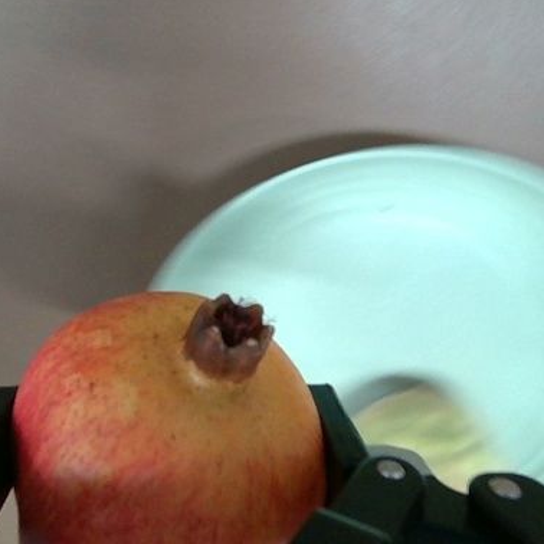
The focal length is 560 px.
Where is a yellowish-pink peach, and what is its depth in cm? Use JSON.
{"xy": [438, 426], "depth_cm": 25.1}
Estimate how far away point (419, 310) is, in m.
0.255
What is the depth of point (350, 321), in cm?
26.2
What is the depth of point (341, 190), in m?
0.237
